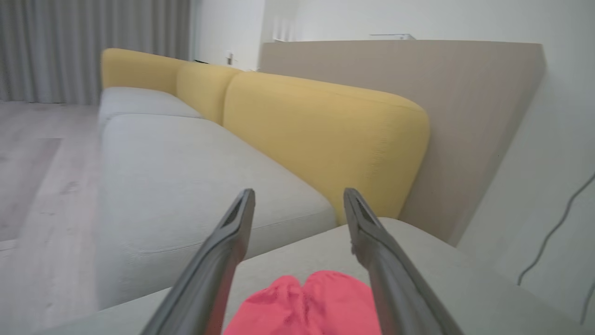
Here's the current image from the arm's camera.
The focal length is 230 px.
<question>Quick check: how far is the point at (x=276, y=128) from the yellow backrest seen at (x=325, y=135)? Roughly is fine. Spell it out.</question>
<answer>thirty centimetres</answer>
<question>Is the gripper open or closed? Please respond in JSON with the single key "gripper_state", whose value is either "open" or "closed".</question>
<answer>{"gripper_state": "open"}</answer>
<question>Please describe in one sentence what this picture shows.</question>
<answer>The picture shows two dark gripper fingers above a red, fabric-like object on a grey surface, with a grey and yellow sofa, a beige panel and a curtain beyond.</answer>
